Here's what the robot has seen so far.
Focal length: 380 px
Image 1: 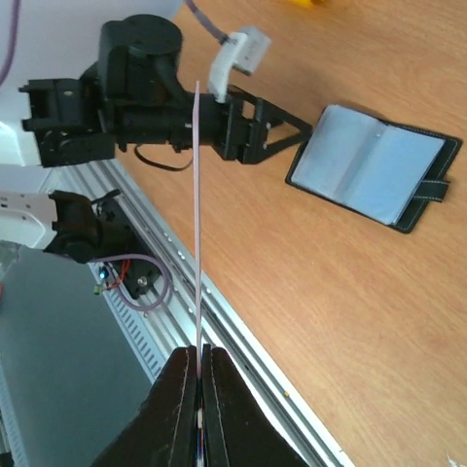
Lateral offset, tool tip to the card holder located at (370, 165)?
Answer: 18.0 centimeters right or so.
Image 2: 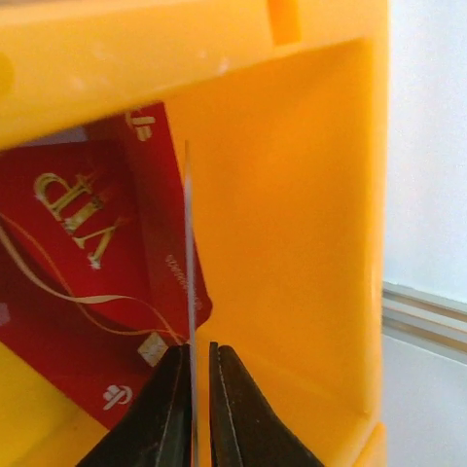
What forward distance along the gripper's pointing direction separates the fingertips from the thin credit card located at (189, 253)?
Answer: About 3.8 centimeters along the axis.
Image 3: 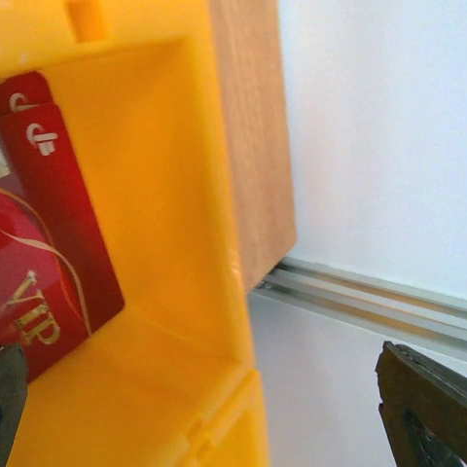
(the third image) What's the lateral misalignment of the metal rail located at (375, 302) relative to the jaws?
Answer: That's 13.3 centimeters right.
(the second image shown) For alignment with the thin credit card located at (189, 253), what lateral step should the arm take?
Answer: That's 0.4 centimeters left.
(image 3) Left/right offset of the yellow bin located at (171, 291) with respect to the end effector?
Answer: It's 1.0 centimeters left.
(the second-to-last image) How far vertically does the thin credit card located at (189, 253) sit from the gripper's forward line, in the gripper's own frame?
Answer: Nudge it 1.1 centimeters up.
